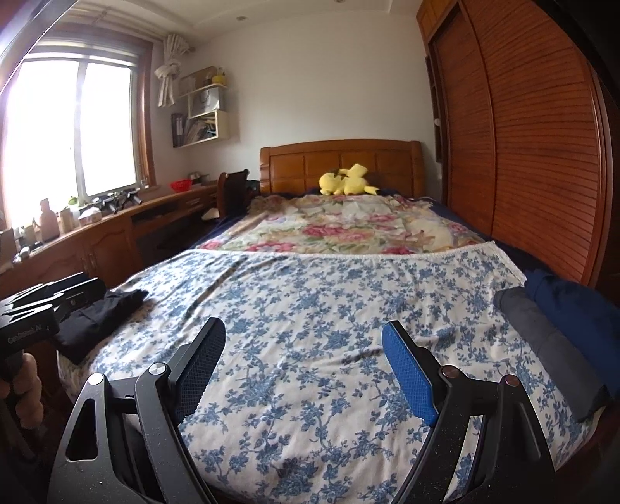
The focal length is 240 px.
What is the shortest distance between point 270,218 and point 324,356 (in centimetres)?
122.7

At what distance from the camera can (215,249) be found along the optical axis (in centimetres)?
106.1

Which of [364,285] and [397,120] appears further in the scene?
[397,120]

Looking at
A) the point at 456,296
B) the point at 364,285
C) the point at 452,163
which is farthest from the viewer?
the point at 452,163

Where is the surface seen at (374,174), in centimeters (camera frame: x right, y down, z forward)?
(59.6, -69.6, 187.6)

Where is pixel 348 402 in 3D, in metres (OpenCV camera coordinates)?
(0.066, 0.218, 0.305)

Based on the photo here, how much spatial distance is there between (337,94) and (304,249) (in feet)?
5.445

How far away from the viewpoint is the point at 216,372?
38.2 cm

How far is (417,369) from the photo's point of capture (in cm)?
7.8

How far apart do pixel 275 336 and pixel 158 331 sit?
0.309 metres

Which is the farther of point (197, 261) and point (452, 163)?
point (452, 163)

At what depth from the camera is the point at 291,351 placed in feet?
1.440

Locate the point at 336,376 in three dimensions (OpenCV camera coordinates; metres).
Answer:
(0.056, 0.202, 0.363)

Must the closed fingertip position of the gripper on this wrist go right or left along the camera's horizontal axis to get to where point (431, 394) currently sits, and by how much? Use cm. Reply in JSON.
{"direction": "right", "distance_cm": 4.3}

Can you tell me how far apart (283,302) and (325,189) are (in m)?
1.365

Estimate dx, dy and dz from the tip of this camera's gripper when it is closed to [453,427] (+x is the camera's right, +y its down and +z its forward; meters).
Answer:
(0.043, 0.014, -0.083)

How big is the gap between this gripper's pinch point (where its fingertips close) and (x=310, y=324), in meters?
0.411

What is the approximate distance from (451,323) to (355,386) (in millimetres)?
279

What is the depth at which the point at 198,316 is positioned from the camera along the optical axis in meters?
0.568

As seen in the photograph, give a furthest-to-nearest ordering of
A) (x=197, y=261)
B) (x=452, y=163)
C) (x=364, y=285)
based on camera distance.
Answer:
(x=452, y=163) > (x=197, y=261) > (x=364, y=285)

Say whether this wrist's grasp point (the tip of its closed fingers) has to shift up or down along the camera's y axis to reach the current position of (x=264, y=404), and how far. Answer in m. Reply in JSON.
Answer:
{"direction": "down", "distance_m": 0.191}

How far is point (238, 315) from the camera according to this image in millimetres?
576

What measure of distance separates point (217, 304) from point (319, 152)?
1718 millimetres

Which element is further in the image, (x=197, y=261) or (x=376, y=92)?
(x=376, y=92)

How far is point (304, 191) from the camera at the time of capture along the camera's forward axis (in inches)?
79.72

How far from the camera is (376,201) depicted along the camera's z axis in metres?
1.625

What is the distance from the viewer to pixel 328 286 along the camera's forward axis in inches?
26.78
